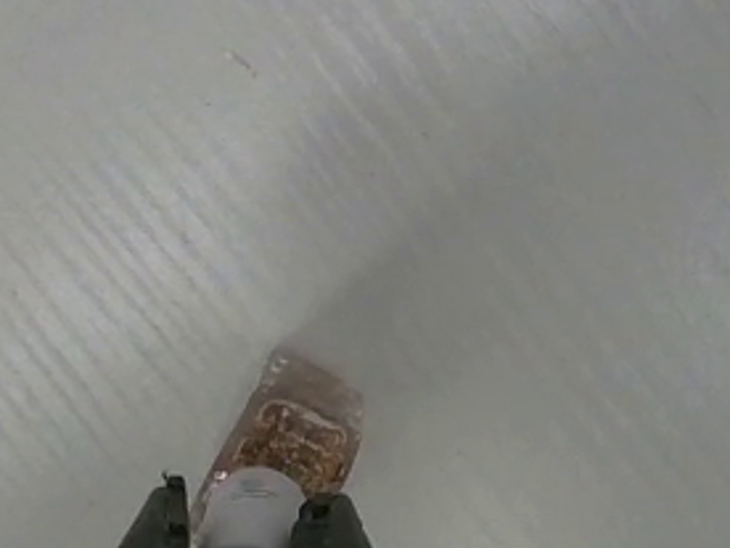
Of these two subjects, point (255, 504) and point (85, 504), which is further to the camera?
point (85, 504)

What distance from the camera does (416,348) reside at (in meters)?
0.194

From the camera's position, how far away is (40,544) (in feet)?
0.664

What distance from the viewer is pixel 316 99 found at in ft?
0.610

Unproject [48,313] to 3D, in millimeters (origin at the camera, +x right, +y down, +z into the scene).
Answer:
(-60, 8, 194)

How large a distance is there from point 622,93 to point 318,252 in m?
0.060

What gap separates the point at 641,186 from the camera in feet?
0.616

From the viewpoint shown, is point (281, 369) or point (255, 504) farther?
point (281, 369)

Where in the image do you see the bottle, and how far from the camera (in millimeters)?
(289, 430), 168 millimeters

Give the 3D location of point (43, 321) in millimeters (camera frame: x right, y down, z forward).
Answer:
(-61, 9, 194)

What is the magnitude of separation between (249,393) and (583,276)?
0.065 metres

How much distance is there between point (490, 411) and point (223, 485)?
0.062 m

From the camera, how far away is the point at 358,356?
0.194 m

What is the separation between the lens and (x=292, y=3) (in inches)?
7.22

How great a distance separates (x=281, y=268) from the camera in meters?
0.191

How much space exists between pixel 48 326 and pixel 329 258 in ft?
0.181

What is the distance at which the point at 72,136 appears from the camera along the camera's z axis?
188 millimetres

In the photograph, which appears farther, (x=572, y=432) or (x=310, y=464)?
(x=572, y=432)
